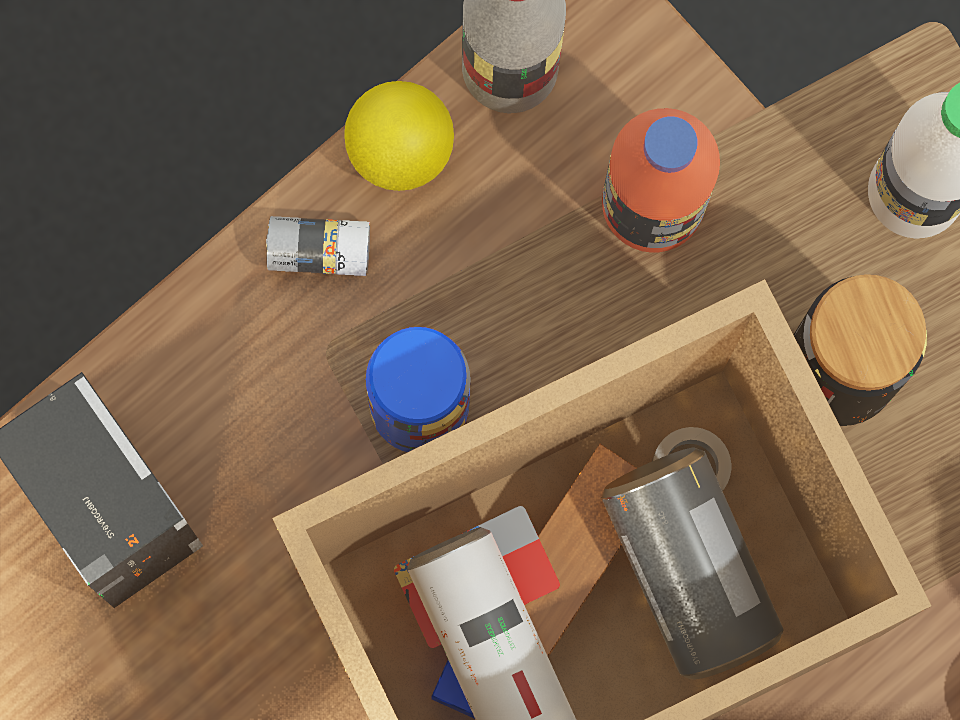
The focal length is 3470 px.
> the depth at the bottle near (660, 179)? Round it.
Roughly 7 feet.
> What's the z-distance of the jar near (417, 387) from the camera? Round it.
Roughly 7 feet.
